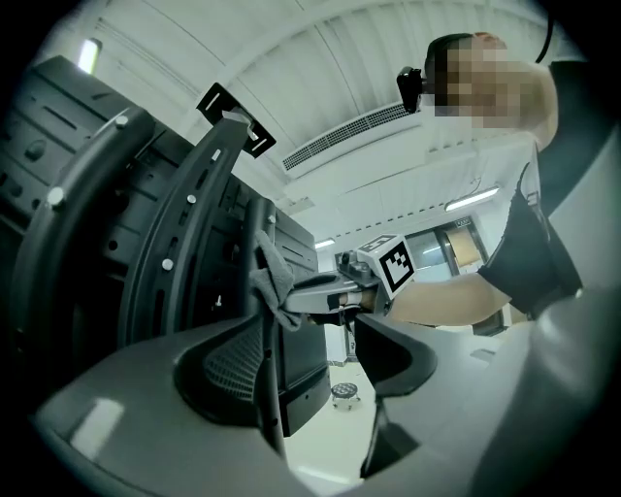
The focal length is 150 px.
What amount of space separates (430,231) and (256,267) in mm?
4246

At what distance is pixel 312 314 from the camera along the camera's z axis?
224 millimetres

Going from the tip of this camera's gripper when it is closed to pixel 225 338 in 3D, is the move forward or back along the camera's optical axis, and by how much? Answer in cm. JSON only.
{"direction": "back", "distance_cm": 5.7}

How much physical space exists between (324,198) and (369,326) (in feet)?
6.257

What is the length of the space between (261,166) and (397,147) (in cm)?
154.1

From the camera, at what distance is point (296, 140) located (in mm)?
1385

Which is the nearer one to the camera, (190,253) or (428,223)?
(190,253)

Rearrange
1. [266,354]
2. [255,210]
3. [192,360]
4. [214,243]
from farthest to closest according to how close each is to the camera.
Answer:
[255,210], [214,243], [266,354], [192,360]

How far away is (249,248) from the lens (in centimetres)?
19.2

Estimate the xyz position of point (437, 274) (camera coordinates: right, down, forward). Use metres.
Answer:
(2.847, 0.641, 2.639)

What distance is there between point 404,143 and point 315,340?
1724mm

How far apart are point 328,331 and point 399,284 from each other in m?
3.502

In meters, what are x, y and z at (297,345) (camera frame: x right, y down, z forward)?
(-0.035, 0.289, 0.377)

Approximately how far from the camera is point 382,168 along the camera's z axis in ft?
4.658

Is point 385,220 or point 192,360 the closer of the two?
point 192,360

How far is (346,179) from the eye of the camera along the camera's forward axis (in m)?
1.561

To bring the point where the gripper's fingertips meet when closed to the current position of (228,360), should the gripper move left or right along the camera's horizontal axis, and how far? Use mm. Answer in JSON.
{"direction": "left", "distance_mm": 44}

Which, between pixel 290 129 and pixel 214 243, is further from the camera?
pixel 290 129

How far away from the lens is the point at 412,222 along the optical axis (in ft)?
9.526

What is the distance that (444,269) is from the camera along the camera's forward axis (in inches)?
100.49

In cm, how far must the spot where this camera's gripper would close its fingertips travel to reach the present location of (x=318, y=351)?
48.2

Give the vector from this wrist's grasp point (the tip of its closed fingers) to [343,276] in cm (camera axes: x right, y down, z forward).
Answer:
(4.5, -0.6, 10.9)

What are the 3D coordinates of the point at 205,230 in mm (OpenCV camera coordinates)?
(-136, -20, 168)

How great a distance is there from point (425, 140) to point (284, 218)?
1.623 m

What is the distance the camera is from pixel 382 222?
3.185 m

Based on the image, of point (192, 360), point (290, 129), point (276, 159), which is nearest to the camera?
point (192, 360)

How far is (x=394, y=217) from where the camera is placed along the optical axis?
3027 mm
